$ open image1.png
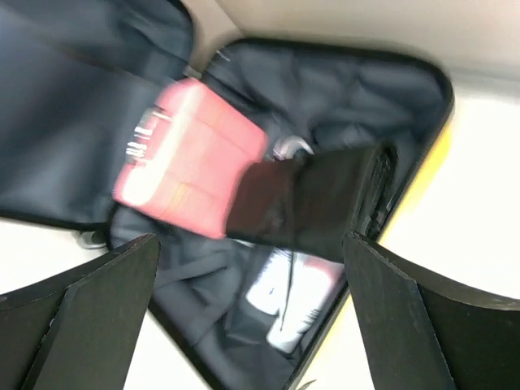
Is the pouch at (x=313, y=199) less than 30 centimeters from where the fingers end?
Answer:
Yes
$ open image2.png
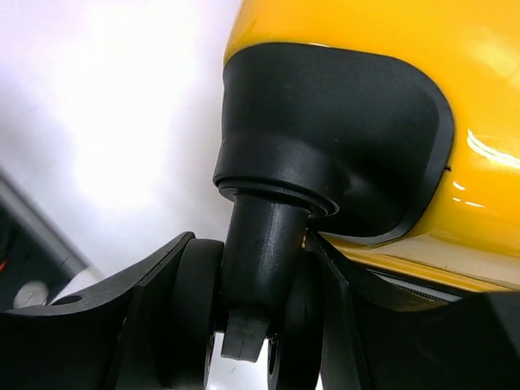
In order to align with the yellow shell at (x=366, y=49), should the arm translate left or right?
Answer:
Right
